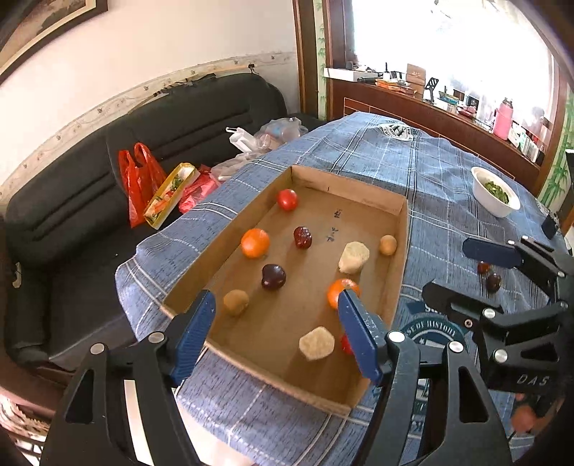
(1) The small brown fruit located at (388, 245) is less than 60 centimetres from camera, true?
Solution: yes
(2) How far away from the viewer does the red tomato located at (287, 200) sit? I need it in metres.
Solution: 0.319 metres
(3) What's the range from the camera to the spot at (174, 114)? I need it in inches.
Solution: 35.9 inches
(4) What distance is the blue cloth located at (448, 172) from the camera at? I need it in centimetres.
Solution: 40.5 centimetres
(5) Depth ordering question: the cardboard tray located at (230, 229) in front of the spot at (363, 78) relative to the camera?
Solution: yes
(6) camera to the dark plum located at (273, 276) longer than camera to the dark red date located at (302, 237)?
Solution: no
